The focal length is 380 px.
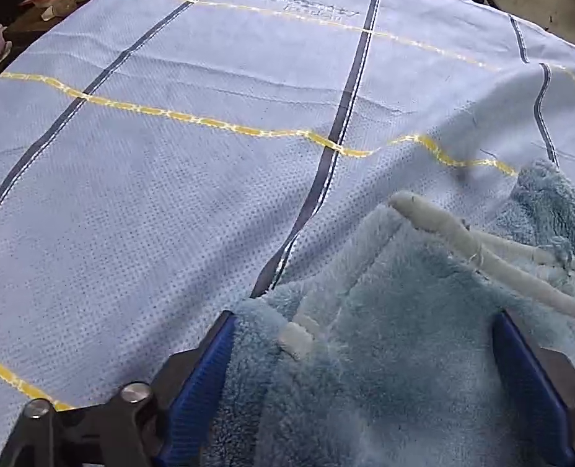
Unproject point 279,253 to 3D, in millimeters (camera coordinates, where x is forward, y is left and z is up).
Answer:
(151, 3, -8)

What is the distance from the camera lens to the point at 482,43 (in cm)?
28.8

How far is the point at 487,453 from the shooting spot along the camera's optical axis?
0.265 feet

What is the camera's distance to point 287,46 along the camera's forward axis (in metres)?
0.25

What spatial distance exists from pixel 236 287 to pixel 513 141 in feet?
0.64

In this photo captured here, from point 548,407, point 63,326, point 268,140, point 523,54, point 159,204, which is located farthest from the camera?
point 523,54

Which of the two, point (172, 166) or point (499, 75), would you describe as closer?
point (172, 166)

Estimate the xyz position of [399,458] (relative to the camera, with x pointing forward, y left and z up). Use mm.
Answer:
(83, -26, -59)

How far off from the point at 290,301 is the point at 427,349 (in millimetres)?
43

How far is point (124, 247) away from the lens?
0.15m

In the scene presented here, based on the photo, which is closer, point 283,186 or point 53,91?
point 283,186

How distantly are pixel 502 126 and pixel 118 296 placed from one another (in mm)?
240

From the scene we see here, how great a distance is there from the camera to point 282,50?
245mm

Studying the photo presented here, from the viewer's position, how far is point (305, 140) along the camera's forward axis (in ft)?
0.63

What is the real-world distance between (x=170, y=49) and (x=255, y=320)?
0.21 metres

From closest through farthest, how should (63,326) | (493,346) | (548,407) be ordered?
(548,407)
(493,346)
(63,326)

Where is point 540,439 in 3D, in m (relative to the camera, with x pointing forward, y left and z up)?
(0.063, -0.054, -0.048)

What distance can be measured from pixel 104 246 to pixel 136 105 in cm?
9.5

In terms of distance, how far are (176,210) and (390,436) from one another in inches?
4.82

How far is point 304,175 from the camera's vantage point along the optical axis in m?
0.18

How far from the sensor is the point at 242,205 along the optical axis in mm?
166

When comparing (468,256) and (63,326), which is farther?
(63,326)

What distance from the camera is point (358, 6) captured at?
0.30 m
